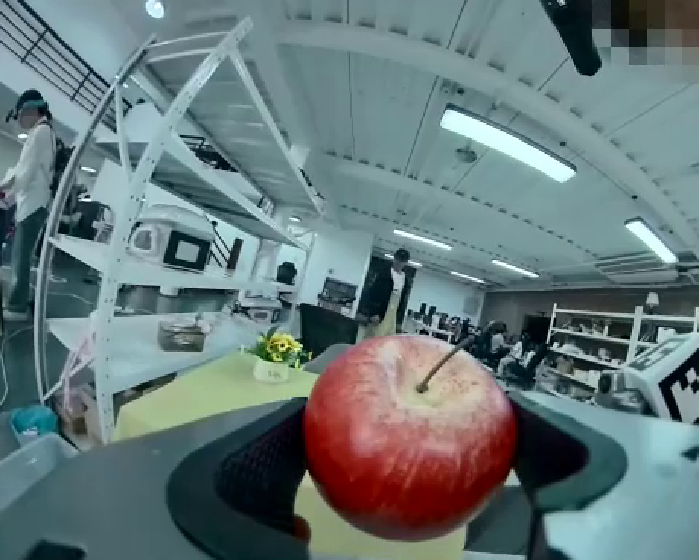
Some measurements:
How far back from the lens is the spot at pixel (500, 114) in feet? 4.6 feet.
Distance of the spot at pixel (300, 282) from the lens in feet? 8.3 feet.
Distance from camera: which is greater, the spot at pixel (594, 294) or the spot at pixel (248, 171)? The spot at pixel (594, 294).
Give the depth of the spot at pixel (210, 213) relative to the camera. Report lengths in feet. 5.7 feet.
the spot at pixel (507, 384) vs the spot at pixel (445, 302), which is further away The spot at pixel (445, 302).
